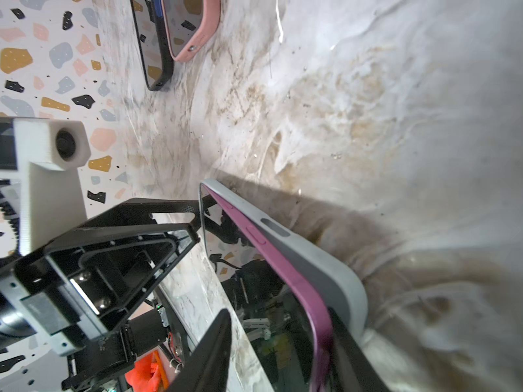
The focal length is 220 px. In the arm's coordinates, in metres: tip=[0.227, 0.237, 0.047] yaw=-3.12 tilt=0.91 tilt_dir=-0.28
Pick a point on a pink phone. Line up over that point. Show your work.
Pink phone: at (279, 306)
Where the gripper would land: (281, 315)
Error right in the picture ≈ -0.001 m
Error up in the picture ≈ 0.003 m
Picture right, in the arm's axes = (cos(yaw), sin(yaw)) = (cos(-3.12), sin(-3.12)) = (-1.000, -0.022)
Picture up, in the arm's axes = (-sin(yaw), cos(yaw)) = (0.022, -1.000)
Move = error right · picture right + error up · picture up = -0.001 · (-1.000, -0.022) + 0.003 · (0.022, -1.000) = (0.001, -0.003) m
Goal = tip + move = (0.227, 0.237) + (0.001, -0.003) = (0.228, 0.234) m
Length of the move = √(0.001² + (-0.003)²) = 0.003 m
Already lined up (within 0.02 m)? 0.003 < 0.02, so yes
